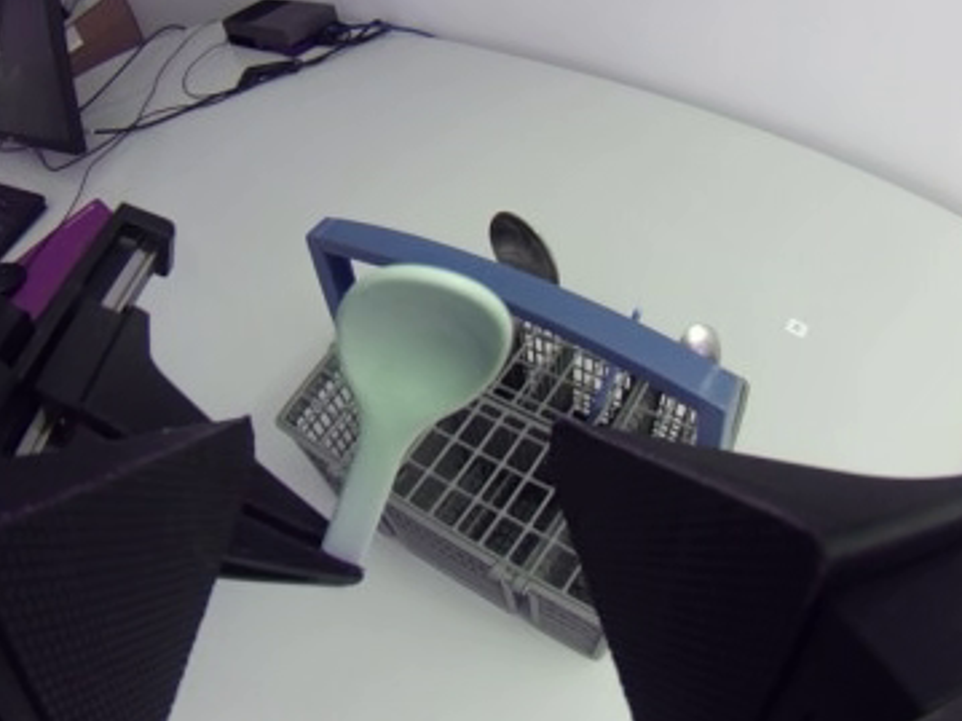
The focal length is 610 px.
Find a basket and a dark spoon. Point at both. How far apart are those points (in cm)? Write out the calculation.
Basket: pixel (513, 454), depth: about 28.7 cm
Dark spoon: pixel (521, 239), depth: about 26.4 cm
Gap in the image plane: about 10.3 cm
Depth gap = 28.7 - 26.4 = 2.3 cm
Straight-line distance = sqrt(gap in the image plane^2 + depth gap^2) = sqrt(10.3^2 + 2.3^2) = 10.6 cm
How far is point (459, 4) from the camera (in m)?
0.869
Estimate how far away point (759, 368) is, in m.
0.411
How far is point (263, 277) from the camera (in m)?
0.608
